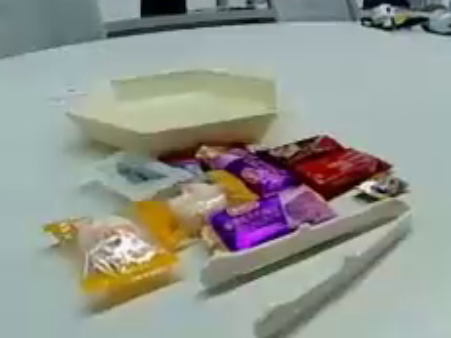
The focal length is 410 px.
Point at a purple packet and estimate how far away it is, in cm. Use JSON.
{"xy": [246, 225], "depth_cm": 22.7}
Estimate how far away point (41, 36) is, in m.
1.146
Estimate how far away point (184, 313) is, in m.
0.189
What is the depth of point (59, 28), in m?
1.167
